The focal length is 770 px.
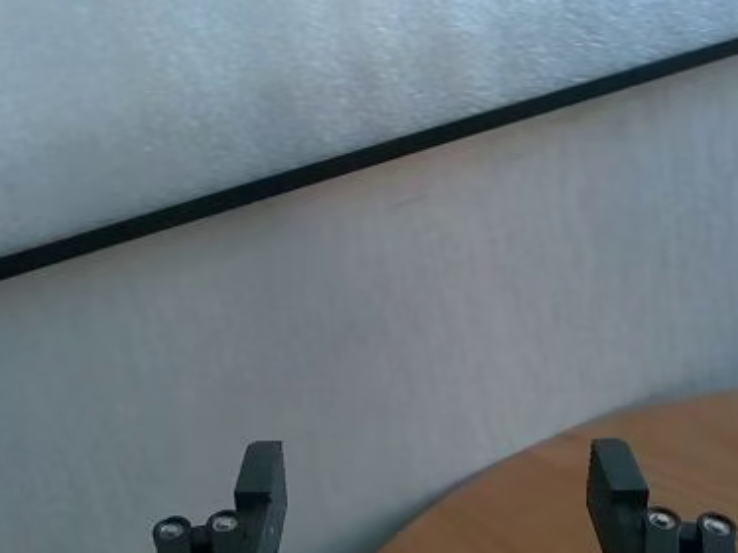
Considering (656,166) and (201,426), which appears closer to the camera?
(201,426)

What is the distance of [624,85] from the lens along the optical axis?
483 mm

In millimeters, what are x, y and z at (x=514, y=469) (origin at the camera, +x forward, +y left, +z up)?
(547, -103, -136)

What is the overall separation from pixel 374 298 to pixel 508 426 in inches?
5.80

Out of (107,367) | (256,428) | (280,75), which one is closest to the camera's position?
(280,75)

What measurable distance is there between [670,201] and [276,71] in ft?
1.005

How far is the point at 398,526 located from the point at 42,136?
1.128 feet

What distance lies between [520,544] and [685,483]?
0.372ft

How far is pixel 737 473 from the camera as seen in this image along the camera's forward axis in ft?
1.579

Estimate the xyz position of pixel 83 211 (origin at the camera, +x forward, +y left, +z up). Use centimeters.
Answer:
(40.3, 14.8, 3.4)

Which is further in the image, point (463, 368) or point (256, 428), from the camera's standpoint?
point (463, 368)

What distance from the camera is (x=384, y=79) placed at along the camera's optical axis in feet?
1.438

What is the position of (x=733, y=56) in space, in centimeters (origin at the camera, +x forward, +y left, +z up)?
(50.5, -24.4, 14.7)

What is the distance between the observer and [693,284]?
58.0cm

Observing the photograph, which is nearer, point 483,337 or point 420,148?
point 420,148

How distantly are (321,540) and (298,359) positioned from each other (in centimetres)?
13.2

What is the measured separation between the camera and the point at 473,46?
17.73 inches

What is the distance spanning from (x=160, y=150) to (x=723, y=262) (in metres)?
0.425

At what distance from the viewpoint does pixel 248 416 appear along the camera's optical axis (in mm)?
486

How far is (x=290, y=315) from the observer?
18.81 inches

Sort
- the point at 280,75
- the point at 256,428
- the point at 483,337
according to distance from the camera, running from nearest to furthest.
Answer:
the point at 280,75, the point at 256,428, the point at 483,337

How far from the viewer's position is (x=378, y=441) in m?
0.522

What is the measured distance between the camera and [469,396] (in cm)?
53.7
